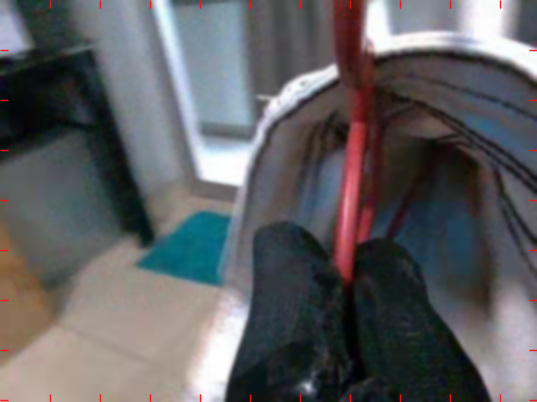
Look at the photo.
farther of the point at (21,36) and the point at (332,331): point at (21,36)
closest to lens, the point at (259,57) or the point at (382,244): point at (382,244)
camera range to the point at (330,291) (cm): 6.8
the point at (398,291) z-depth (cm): 7.1
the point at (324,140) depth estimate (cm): 12.5
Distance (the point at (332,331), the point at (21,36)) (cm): 120.0
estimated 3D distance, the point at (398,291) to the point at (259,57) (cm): 103.6
